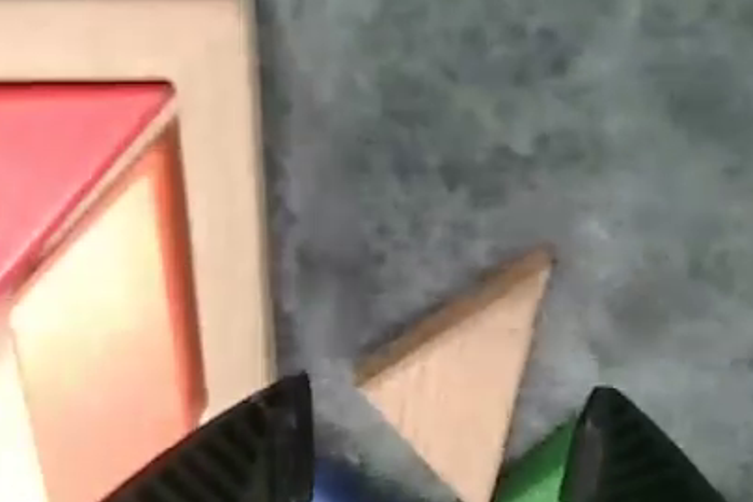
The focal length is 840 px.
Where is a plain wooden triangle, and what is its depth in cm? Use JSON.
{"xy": [463, 370], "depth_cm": 12.7}
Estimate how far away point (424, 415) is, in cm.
13.1
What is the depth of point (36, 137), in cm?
10.8
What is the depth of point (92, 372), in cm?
12.8
